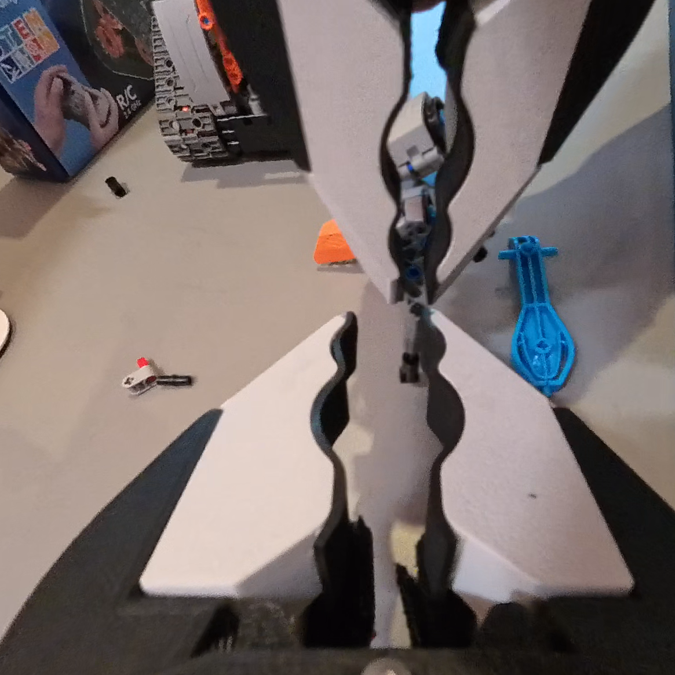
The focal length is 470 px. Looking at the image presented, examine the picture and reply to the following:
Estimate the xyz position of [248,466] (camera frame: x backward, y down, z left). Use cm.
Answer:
(-8.2, 2.3, 1.5)

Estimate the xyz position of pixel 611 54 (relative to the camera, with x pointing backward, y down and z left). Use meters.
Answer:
(-0.100, -0.062, -0.061)

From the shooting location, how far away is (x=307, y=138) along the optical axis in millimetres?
118

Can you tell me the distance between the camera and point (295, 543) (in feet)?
0.221

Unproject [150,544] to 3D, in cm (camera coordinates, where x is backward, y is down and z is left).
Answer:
(-7.0, 3.1, 2.7)

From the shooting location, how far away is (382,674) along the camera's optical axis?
0.160 feet

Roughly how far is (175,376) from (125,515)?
16.6cm

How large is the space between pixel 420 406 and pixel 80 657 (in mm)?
158

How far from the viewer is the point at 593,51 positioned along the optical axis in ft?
0.328

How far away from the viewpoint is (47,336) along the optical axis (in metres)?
0.281

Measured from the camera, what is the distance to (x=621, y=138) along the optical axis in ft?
0.905

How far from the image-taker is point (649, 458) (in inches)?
6.40

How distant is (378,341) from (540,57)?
0.468 ft

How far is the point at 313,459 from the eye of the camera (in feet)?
0.268

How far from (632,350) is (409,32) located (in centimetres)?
15.9

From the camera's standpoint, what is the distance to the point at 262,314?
0.255 meters
